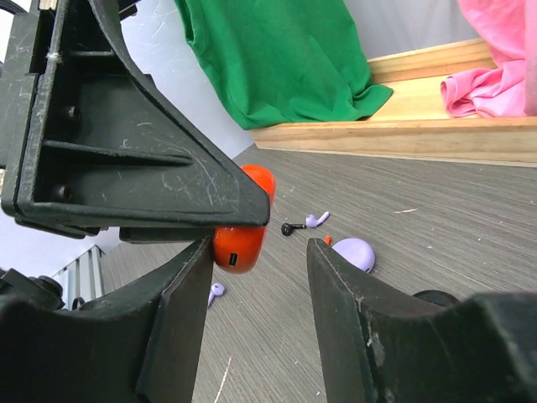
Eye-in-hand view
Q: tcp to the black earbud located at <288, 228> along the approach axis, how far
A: Only counting the approach direction, the black earbud located at <288, 228> is forward of the fingertip plane by 17.1 cm.
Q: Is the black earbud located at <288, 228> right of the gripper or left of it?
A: Relative to the gripper, the black earbud located at <288, 228> is on the right.
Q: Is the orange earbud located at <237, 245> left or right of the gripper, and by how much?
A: The left-right offset of the orange earbud located at <237, 245> with respect to the end effector is 0.8 cm left.
